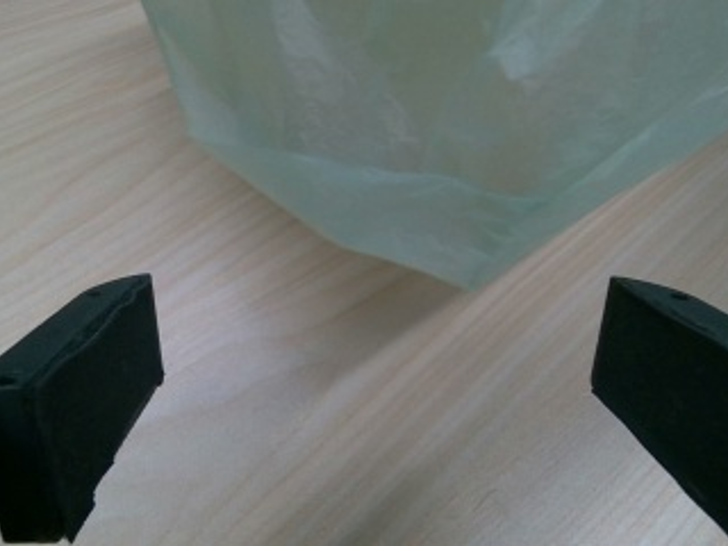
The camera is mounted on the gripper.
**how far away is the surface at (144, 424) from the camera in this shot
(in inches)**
5.8 in.

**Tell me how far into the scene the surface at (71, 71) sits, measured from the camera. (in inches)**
9.4 in.

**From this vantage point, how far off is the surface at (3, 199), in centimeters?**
19.1 cm.

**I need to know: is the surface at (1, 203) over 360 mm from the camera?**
No.

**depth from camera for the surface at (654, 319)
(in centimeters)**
8.5 cm.

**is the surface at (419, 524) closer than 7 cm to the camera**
No.

